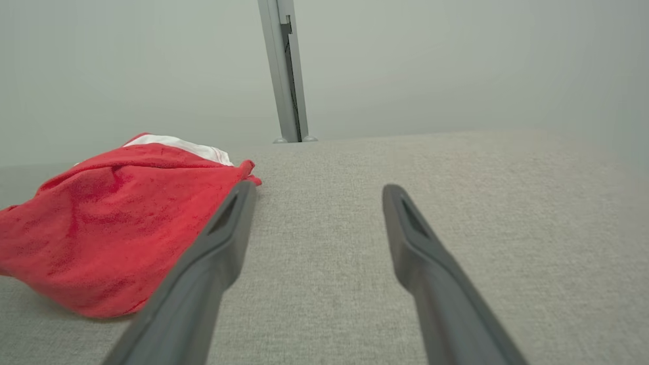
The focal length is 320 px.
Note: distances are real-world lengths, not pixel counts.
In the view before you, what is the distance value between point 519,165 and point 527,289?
174 mm

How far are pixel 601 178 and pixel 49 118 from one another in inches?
41.31

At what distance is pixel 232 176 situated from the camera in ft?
0.875

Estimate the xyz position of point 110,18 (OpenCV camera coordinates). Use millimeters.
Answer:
(-432, -332, 625)

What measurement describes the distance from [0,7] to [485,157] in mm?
958

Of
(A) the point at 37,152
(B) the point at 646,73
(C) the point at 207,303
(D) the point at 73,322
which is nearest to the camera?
(C) the point at 207,303

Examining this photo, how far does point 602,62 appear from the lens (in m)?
0.614

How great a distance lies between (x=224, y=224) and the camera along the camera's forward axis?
0.088 m

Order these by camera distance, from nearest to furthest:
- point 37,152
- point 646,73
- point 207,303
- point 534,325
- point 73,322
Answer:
point 207,303 < point 534,325 < point 73,322 < point 646,73 < point 37,152

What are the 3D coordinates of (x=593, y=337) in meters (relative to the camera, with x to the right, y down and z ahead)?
(0.152, 0.088, 0.177)

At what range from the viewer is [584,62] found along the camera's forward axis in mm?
616

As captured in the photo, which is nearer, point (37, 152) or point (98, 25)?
point (98, 25)

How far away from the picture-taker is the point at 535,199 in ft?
0.932

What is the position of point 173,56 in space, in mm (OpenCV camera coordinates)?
(-316, -265, 658)

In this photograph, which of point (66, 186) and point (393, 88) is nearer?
point (66, 186)

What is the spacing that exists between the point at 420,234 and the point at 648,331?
7.70 inches

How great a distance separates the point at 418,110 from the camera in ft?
2.271

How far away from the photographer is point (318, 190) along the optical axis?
322 mm

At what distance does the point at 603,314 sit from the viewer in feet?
0.618

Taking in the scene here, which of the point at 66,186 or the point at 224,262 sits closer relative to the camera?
the point at 224,262

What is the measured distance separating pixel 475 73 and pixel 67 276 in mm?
705

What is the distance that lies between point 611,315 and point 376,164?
23.3 centimetres

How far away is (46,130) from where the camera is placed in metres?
0.767
